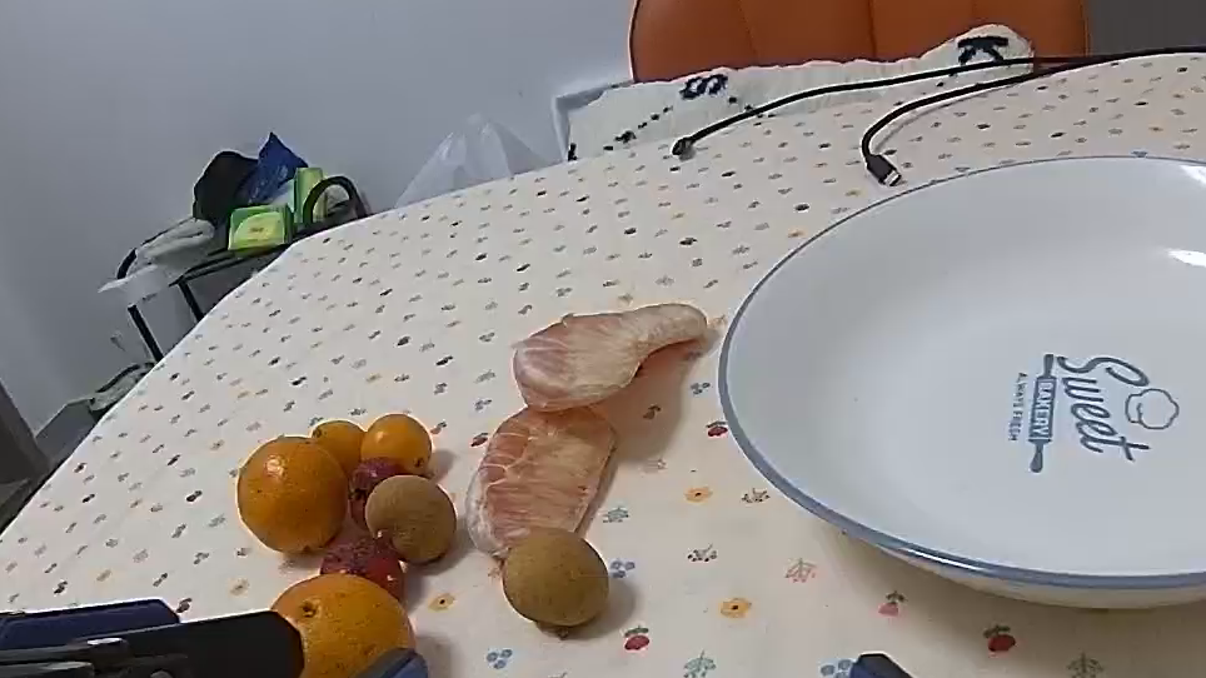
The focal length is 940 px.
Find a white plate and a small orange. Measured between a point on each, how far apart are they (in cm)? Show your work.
White plate: at (1070, 382), depth ≈ 25.2 cm
Small orange: at (292, 483), depth ≈ 29.4 cm
Gap across the image ≈ 24.2 cm
Depth gap = 29.4 - 25.2 = 4.2 cm
Distance = sqrt(gap across the image^2 + depth gap^2) = sqrt(24.2^2 + 4.2^2) = 24.6 cm
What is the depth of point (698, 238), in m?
0.430
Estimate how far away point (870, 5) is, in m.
0.853
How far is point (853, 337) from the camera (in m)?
0.284
